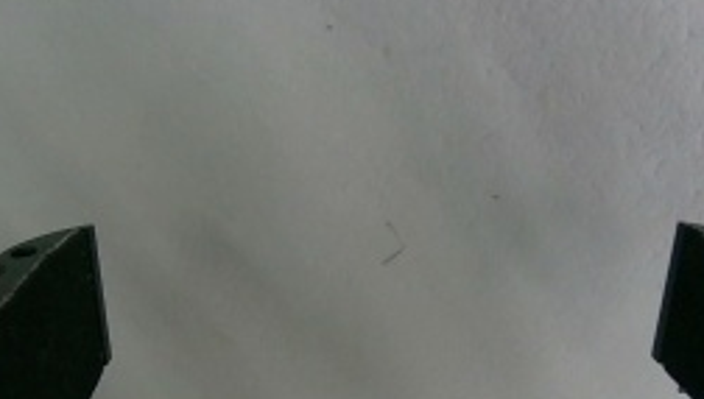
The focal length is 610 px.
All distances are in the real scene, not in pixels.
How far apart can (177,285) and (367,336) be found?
1.59 inches

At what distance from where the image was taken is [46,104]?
11.3 centimetres

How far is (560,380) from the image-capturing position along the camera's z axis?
131 millimetres

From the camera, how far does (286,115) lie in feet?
0.383

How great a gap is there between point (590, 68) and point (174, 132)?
81 mm

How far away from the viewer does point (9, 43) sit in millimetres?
110

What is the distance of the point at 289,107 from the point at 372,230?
0.029m

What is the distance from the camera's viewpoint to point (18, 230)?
116mm

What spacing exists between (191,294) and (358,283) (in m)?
0.034

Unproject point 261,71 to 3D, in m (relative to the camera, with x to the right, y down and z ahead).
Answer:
(-0.017, -0.024, 0.115)

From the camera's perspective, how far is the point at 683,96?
123 mm

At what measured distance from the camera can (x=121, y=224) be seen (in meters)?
0.118

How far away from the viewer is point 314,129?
4.64 inches

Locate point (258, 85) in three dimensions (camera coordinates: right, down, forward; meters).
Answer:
(-0.018, -0.022, 0.115)

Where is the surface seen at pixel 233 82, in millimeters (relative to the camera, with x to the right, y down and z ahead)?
(-23, -22, 115)

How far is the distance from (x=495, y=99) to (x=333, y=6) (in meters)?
0.035

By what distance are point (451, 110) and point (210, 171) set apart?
0.048 meters

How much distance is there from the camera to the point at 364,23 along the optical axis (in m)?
0.115
